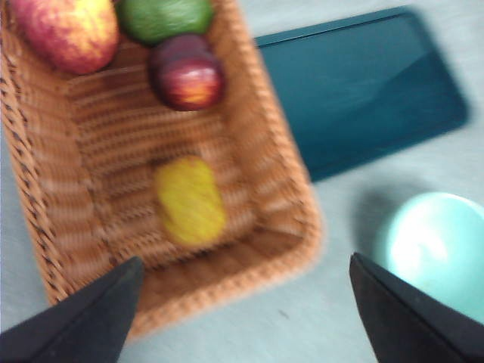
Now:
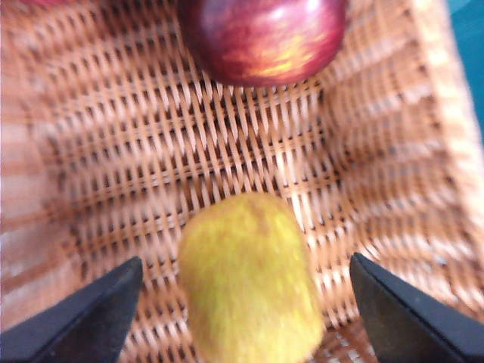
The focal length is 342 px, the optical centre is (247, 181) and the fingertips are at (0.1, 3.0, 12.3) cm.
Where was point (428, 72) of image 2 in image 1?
[259, 99]
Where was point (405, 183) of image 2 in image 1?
[262, 153]
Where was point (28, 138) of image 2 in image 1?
[66, 139]
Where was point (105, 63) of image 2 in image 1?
[106, 102]
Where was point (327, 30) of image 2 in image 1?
[215, 82]
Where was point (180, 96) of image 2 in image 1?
[146, 119]
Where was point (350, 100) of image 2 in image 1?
[234, 120]
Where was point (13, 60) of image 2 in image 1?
[58, 100]
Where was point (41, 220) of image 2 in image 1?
[76, 179]
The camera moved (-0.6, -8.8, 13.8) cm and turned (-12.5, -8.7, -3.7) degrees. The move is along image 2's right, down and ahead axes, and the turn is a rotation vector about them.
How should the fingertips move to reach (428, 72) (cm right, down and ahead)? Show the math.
Match in image 1: (259, 99)
Lens distortion: small
Corrected for the turn = (259, 99) rotated by (12.5, 8.7, 3.7) degrees = (324, 15)
Disparity in x = 324 − 428 = -104 px
Pixels from centre = 324 − 247 = 77 px
Depth = (focal length × move right − pixels from centre × move ahead) / disparity = (342 × (-0.6) − 77 × 13.8) / (-104) = (-205.2 − 1062.6) / (-104) = -1267.8 / (-104) = 12.2 cm
Right of the camera = (x − centre x) × depth / focal length = (428 − 247) × 12.2 / 342 = 6.5 cm
Down from the camera = (y − centre y) × depth / focal length = (72 − 181) × 12.2 / 342 = -3.9 cm
Offset = (right, down, depth) − fingertips = (6.5, -3.9, 12.2) − (0.1, 3.0, 12.3) = (6.4, -6.9, -0.1) cm
Would closing now pinch that exact spot? no
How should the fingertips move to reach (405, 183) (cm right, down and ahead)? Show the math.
Match in image 1: (262, 153)
Lens distortion: small
Corrected for the turn = (262, 153) rotated by (12.5, 8.7, 3.7) degrees = (321, 77)
Disparity in y = 77 − 183 = -106 px
Pixels from centre = 77 − 181 = -104 px
Depth = (focal length × move down − pixels from centre × move ahead) / disparity = (342 × (-8.8) − (-104) × 13.8) / (-106) = (-3009.6 − (-1435.2)) / (-106) = -1574.4 / (-106) = 14.9 cm
Right of the camera = (x − centre x) × depth / focal length = (405 − 247) × 14.9 / 342 = 6.9 cm
Down from the camera = (y − centre y) × depth / focal length = (183 − 181) × 14.9 / 342 = 0.1 cm
Offset = (right, down, depth) − fingertips = (6.9, 0.1, 14.9) − (0.1, 3.0, 12.3) = (6.8, -2.9, 2.6) cm
Would closing now pinch that exact spot? no
